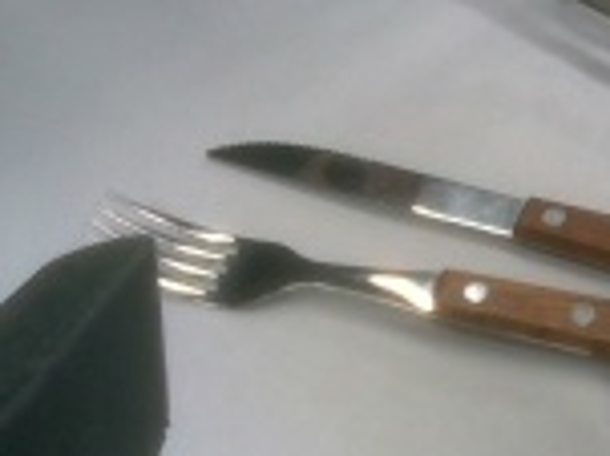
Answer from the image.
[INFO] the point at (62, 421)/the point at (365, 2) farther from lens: the point at (365, 2)
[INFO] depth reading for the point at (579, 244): 8.7 inches
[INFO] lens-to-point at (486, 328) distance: 8.5 inches
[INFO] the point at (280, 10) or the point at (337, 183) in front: the point at (337, 183)
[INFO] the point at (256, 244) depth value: 10.1 inches
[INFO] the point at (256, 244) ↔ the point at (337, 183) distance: 1.2 inches
